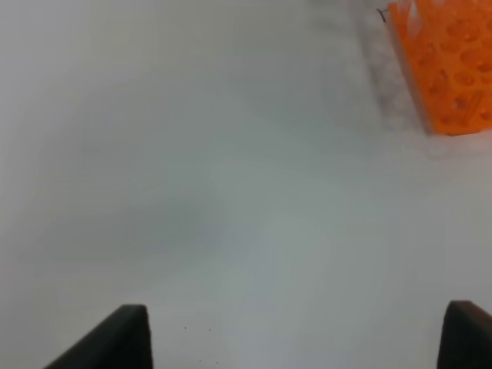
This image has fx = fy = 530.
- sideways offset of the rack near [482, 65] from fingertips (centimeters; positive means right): 15.3
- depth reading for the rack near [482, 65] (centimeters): 41.1
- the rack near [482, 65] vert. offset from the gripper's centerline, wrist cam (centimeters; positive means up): 1.9
